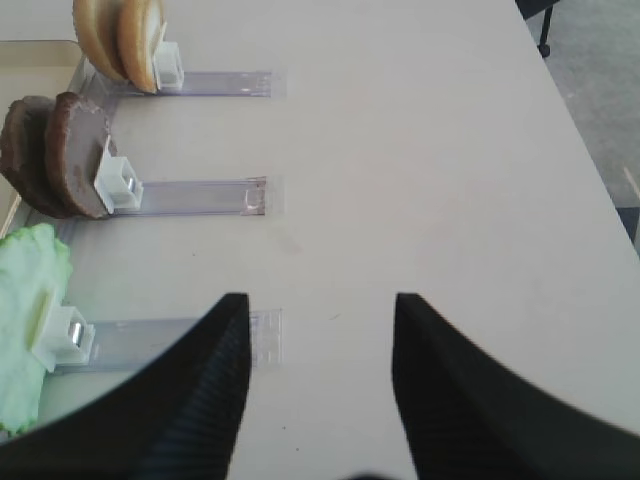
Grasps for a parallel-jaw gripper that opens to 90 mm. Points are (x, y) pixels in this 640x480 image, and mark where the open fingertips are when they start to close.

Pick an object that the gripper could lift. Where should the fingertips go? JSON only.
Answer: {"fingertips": [[31, 144], [121, 143]]}

